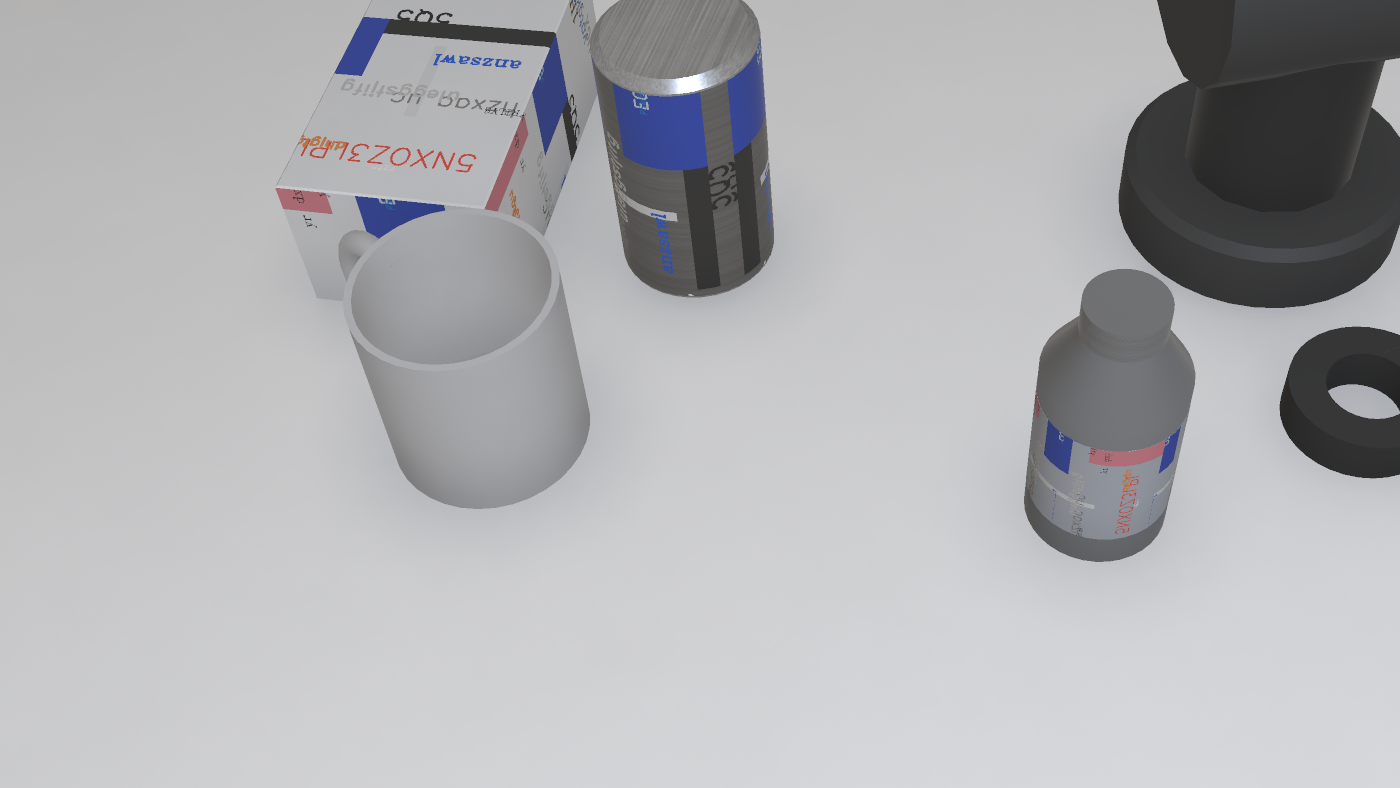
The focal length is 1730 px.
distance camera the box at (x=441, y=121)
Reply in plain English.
The camera is separated from the box at (x=441, y=121) by 72.1 cm.
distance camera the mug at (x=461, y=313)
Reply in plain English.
The camera is separated from the mug at (x=461, y=313) by 70.5 cm.
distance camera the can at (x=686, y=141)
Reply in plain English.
The camera is separated from the can at (x=686, y=141) by 66.5 cm.
